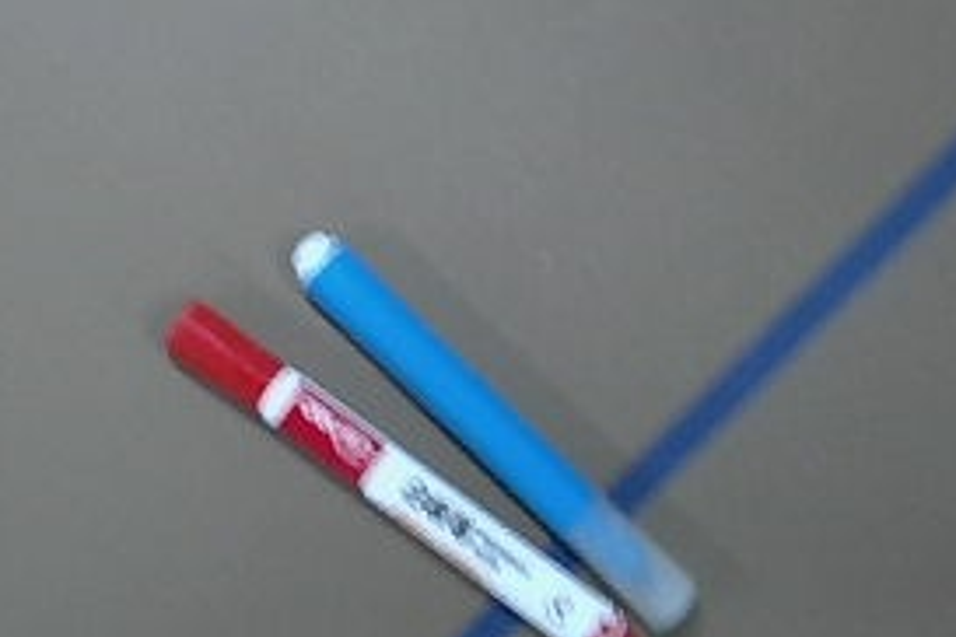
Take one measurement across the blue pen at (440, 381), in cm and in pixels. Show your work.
Actual span ≈ 13.9 cm
Edge pixels: (298, 244), (686, 618)
Span in pixels = √((686 − 298)² + (618 − 244)²) = 539 px
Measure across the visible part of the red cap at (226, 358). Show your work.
Actual span ≈ 2.9 cm
Edge pixels: (175, 320), (265, 388)
Span in pixels = √((265 − 175)² + (388 − 320)²) = 113 px
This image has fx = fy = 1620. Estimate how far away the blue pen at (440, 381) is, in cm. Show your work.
Distance from the camera = focal length × actual span ÷ span in pixels = 1620 × 13.9 ÷ 539 = 41.8 cm
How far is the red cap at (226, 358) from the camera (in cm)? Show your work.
Distance from the camera = focal length × actual span ÷ span in pixels = 1620 × 2.9 ÷ 113 = 41.6 cm
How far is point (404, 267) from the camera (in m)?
0.43
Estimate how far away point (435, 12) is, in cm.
42.4
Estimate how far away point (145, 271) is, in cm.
43.3
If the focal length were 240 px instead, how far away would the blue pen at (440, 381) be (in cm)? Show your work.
Distance from the camera = focal length × actual span ÷ span in pixels = 240 × 13.9 ÷ 539 = 6.2 cm
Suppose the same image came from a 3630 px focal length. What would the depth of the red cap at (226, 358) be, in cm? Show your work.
Distance from the camera = focal length × actual span ÷ span in pixels = 3630 × 2.9 ÷ 113 = 93.2 cm
